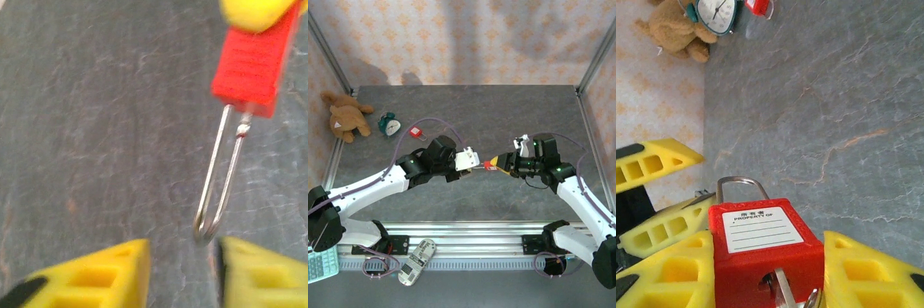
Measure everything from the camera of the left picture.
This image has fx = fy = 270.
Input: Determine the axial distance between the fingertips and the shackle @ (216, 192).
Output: ~15.3cm
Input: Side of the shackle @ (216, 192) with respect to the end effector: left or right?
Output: right
